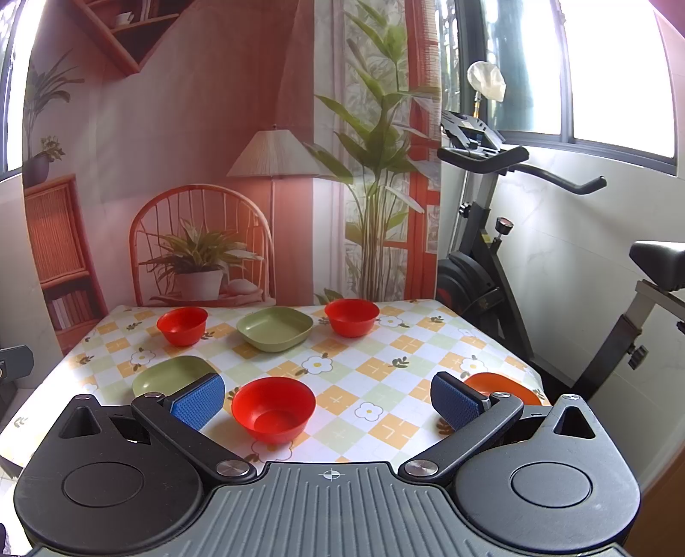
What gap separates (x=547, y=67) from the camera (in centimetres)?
79.2

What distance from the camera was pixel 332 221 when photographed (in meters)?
0.863

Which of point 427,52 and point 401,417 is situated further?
point 427,52

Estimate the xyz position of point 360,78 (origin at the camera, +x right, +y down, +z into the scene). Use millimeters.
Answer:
(88, -592, 707)

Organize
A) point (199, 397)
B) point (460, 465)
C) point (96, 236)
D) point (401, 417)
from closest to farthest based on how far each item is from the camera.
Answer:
point (460, 465) < point (199, 397) < point (401, 417) < point (96, 236)

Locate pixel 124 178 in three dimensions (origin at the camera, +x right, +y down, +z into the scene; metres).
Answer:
(-0.520, -0.311, 0.658)

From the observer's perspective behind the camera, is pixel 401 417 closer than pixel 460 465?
No

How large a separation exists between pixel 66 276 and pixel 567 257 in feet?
5.144

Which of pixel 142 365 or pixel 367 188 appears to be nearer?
pixel 142 365

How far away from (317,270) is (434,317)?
0.356 metres

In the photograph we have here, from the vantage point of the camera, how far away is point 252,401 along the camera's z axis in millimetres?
447

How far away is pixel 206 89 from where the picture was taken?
2.047 ft

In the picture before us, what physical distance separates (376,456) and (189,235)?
2.292ft

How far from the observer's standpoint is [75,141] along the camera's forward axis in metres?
0.564

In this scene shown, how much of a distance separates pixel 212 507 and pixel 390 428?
431 mm

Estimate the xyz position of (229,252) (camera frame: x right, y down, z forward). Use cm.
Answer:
(-26.6, -12.7, 84.1)

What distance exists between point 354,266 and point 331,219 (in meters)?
0.155

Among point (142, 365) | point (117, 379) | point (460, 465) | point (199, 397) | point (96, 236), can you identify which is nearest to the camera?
point (460, 465)

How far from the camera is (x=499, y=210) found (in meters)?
1.109

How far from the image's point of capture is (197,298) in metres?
0.871

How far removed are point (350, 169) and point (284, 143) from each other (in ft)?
0.628

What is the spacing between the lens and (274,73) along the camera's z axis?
65.0 cm

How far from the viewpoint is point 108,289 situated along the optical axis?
78.4 cm
